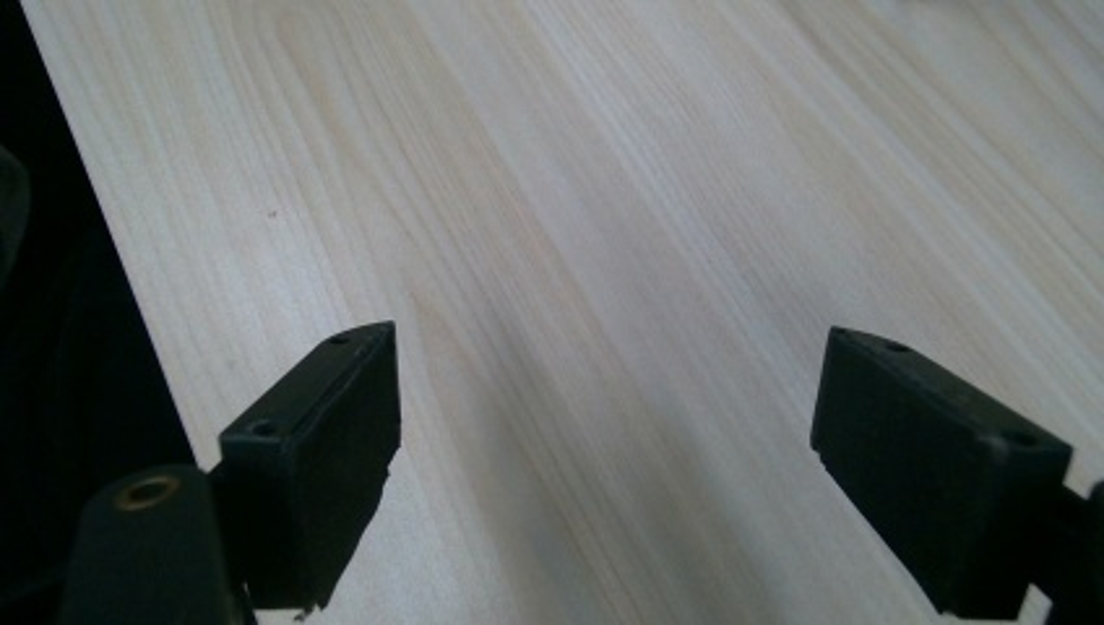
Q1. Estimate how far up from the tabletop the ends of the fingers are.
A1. 3.5 centimetres

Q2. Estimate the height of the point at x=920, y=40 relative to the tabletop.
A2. 0.0 centimetres

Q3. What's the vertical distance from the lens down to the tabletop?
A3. 14.6 centimetres

